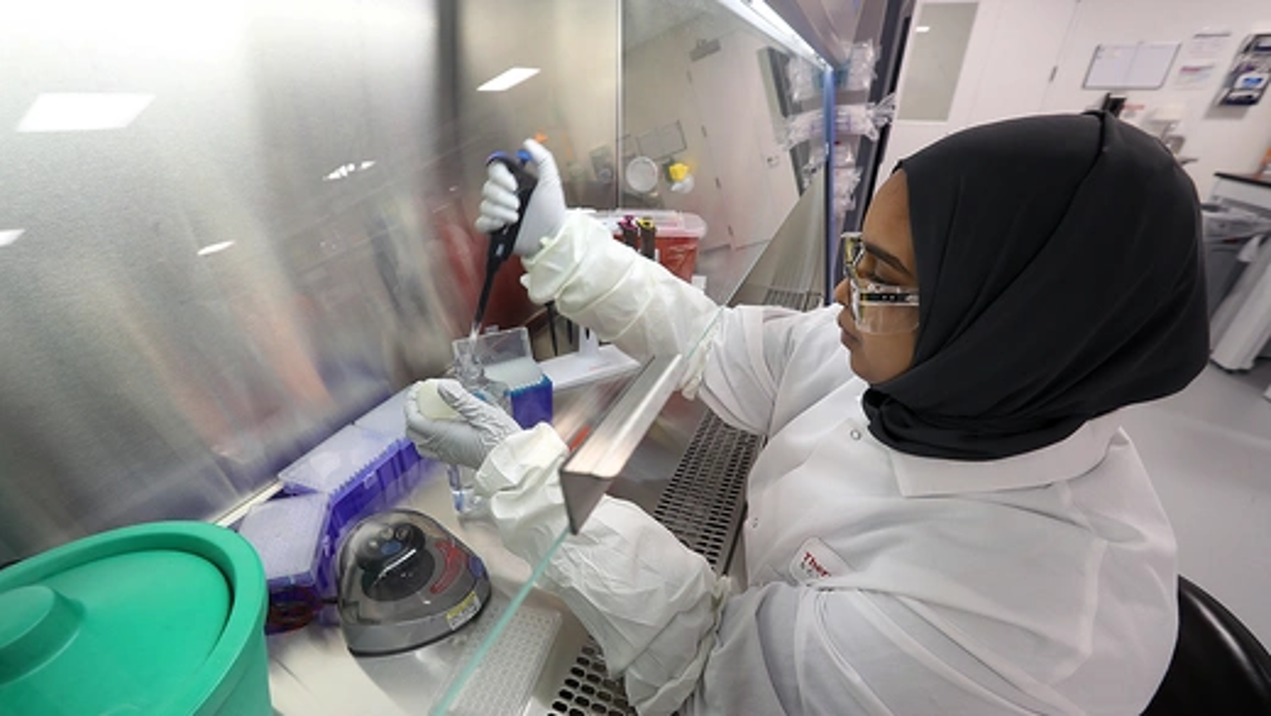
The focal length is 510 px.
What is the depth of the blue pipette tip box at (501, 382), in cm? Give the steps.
Endpoints: (453, 376), (547, 376)
Physical size ≈ 17.6 cm
Size in the image = 547 - 453 = 94 px
Distance from the camera = focal length × physical size / size in the image = 510 × 17.6 / 94 = 95.5 cm
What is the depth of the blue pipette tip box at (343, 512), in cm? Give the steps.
Endpoints: (415, 450), (311, 580)
Physical size ≈ 25.4 cm
Size in the image = √((415 - 311)² + (580 - 450)²) = 166 px
Distance from the camera = focal length × physical size / size in the image = 510 × 25.4 / 166 = 78.0 cm
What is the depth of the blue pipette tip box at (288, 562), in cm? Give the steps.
Endpoints: (283, 497), (283, 631)
Physical size ≈ 16.4 cm
Size in the image = 631 - 497 = 134 px
Distance from the camera = focal length × physical size / size in the image = 510 × 16.4 / 134 = 62.4 cm
